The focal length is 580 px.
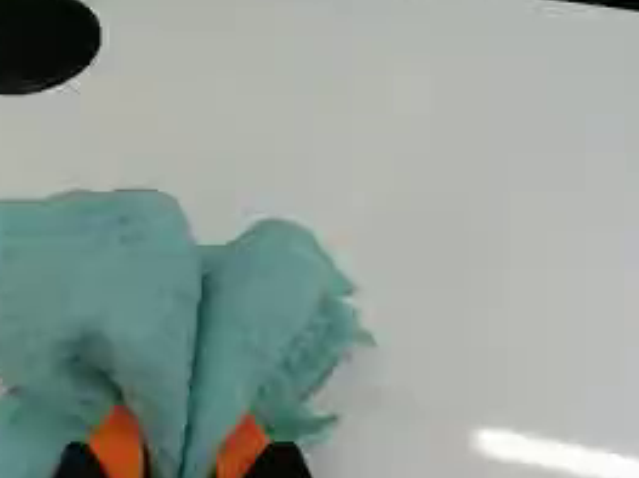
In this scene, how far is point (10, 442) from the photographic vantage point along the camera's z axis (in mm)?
148

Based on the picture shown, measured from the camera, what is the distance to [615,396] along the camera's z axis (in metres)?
0.24

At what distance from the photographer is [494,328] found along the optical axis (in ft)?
0.81

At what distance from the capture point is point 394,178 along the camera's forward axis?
0.947 feet

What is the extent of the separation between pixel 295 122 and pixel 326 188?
0.04 m

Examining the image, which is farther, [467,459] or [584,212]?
[584,212]

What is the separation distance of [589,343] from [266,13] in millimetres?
233

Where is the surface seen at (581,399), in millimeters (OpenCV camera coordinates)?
(95, 61, 237)

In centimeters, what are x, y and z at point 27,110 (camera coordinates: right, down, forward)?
(-13.8, -6.3, 26.6)

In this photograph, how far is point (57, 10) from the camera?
31.3 cm

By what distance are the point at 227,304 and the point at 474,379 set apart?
0.12 metres

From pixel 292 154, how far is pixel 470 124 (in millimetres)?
93

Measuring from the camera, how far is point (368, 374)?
22.2 cm

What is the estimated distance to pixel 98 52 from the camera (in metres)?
0.30

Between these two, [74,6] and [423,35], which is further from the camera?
[423,35]

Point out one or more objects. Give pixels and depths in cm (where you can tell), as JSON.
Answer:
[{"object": "black cable grommet", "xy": [18, 44]}, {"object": "green towel", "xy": [74, 297], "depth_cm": 14.2}]

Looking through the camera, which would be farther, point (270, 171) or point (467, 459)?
point (270, 171)

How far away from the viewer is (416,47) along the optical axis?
353 mm
